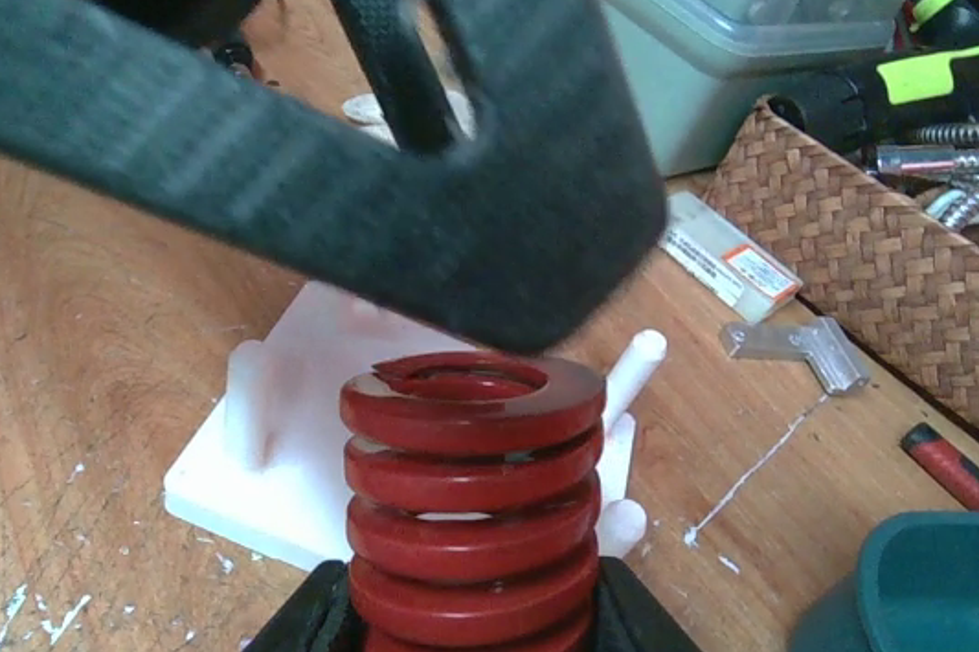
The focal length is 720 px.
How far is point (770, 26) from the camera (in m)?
0.413
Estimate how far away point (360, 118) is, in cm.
43.5
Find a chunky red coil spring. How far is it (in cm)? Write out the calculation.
Location: (472, 603)
Endpoints: (351, 572), (596, 572)
Size in pixels = 596 - 351 = 245 px
Physical size ≈ 2.6 cm
Distance = focal length · physical size / size in pixels = 720 · 2.6 / 245 = 7.6 cm
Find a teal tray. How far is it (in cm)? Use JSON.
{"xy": [946, 616], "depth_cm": 30.6}
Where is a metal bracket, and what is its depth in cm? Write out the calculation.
Location: (816, 342)
Endpoints: (744, 323), (869, 370)
Size in pixels = √((869 - 744)² + (370 - 323)²) = 134 px
Physical size ≈ 7.1 cm
Distance = focal length · physical size / size in pixels = 720 · 7.1 / 134 = 38.1 cm
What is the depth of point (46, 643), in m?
0.209
